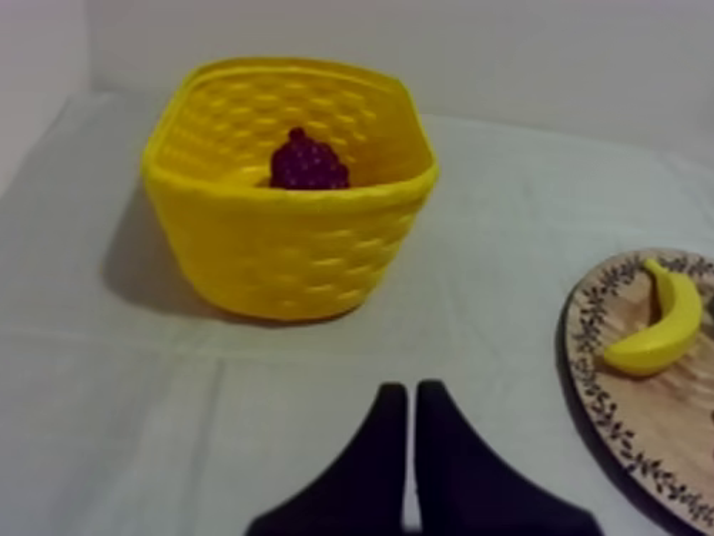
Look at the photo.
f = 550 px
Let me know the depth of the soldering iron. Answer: I can't see the soldering iron here.
Estimate the distance from the camera to the spot at column 163, row 300. Answer: 15.4 in.
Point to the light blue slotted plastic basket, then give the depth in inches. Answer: I can't find the light blue slotted plastic basket in this picture.
Point to the yellow basket, then give the depth in inches. Answer: column 288, row 234, 12.6 in
Can you see the round wooden board? Yes or no? Answer: Yes.
